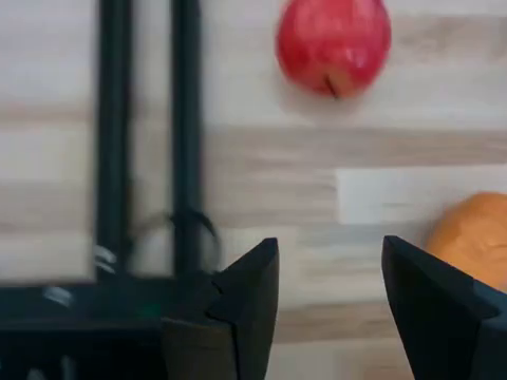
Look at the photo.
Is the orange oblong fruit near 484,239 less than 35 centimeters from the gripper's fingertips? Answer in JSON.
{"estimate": true}

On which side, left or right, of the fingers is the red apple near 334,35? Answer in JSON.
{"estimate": "right"}

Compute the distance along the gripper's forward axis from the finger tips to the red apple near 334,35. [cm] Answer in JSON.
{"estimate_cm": 14.1}

